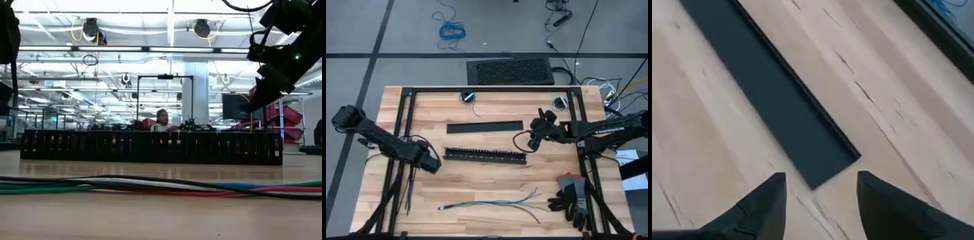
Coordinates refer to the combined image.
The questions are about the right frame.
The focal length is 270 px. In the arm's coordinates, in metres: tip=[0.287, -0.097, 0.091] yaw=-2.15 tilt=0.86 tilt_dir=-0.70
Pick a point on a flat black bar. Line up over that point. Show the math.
Flat black bar: at (770, 91)
Going straight down, the gripper lands at: (791, 222)
Gap right in the picture ≈ -0.020 m
Gap up in the picture ≈ 0.113 m
Picture right, in the arm's axes = (cos(yaw), sin(yaw)) = (cos(-2.15), sin(-2.15)) = (-0.547, -0.837)
Picture up, in the arm's axes = (-sin(yaw), cos(yaw)) = (0.837, -0.547)
Move = gap right × picture right + gap up × picture up = -0.020 × (-0.547, -0.837) + 0.113 × (0.837, -0.547) = (0.106, -0.045) m
Target = tip + move = (0.287, -0.097) + (0.106, -0.045) = (0.393, -0.142) m
Distance to move = √(0.106² + (-0.045)²) = 0.115 m
Lined up already (within 0.02 m)? 0.115 ≥ 0.02, so no
